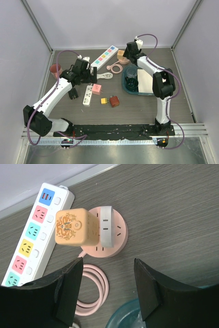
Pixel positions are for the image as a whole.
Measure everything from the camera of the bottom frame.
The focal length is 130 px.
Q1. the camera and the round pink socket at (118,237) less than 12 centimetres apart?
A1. No

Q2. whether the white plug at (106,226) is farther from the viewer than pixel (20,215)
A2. No

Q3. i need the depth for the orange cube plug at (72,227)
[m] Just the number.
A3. 0.208

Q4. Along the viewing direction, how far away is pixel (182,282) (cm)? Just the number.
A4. 24.0

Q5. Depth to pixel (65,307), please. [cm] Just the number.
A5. 9.4

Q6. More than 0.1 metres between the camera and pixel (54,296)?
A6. No

